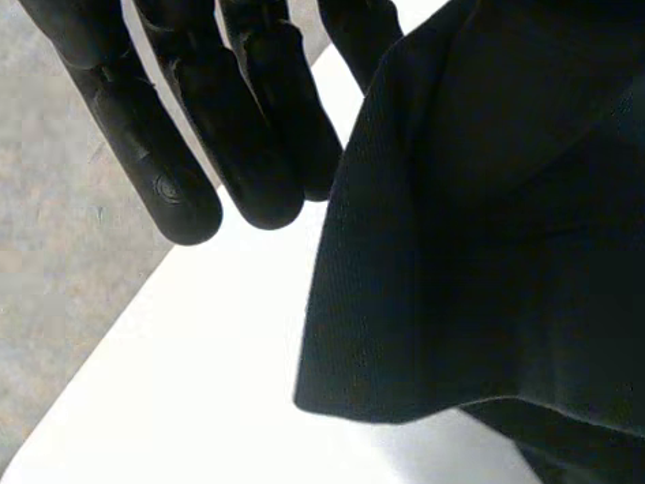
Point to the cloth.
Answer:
(572, 202)

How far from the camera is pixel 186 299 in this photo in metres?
0.611

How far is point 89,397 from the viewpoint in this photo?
62.2 cm

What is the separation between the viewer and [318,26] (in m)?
0.725

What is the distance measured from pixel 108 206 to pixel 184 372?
0.771ft

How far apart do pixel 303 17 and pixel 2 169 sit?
41.4cm

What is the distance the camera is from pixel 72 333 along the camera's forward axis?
2.159 ft

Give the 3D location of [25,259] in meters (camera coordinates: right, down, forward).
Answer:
(-0.340, 0.020, 0.613)

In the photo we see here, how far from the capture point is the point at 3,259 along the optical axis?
1.975ft

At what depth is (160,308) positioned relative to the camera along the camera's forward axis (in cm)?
63.2

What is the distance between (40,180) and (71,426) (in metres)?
0.281

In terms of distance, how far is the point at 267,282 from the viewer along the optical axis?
0.542 metres

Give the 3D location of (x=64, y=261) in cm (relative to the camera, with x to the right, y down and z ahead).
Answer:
(-30.5, 2.2, 63.4)

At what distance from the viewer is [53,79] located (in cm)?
58.5

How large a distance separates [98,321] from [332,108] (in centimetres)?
39.1

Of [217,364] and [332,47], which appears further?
[332,47]
